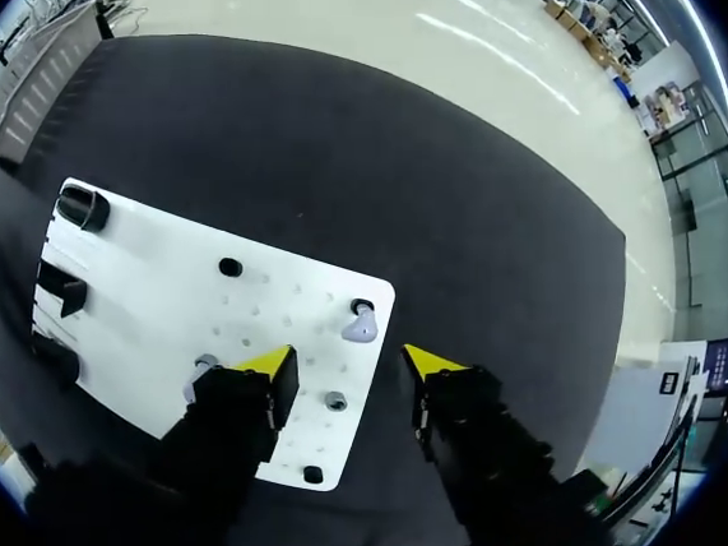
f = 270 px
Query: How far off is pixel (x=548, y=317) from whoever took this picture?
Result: 21.1 centimetres.
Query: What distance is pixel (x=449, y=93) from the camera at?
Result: 21.0 centimetres.
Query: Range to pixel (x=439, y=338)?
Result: 18.1 centimetres.
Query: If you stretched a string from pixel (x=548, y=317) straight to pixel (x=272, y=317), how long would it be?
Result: 23.7 centimetres.
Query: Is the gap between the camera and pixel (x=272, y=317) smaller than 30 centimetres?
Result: Yes.
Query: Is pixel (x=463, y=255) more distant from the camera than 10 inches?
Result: No.
